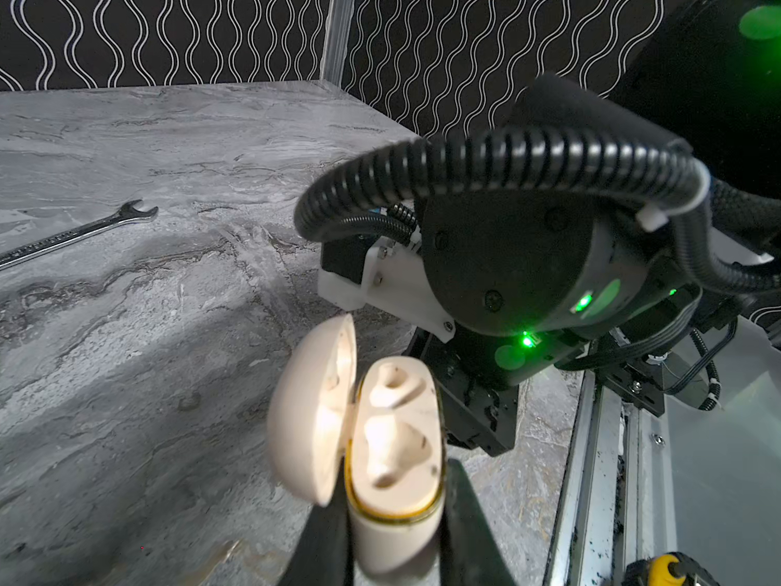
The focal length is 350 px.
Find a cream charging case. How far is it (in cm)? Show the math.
Location: (397, 478)
Opposite edges: (291, 356), (440, 519)
Size in the image = sqrt((440 - 291)**2 + (519 - 356)**2) = 221 px
Real size ~ 4.6 cm
Depth = focal length * real size / size in the image = 350 * 4.6 / 221 = 7.3 cm
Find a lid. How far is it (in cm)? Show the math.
Location: (311, 400)
Opposite edges: (272, 396), (349, 413)
Size in the image = sqrt((349 - 272)**2 + (413 - 396)**2) = 79 px
Real size ~ 1.8 cm
Depth = focal length * real size / size in the image = 350 * 1.8 / 79 = 8.0 cm
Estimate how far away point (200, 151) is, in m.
0.449
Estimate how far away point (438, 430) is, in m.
0.080
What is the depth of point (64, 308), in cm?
25.2
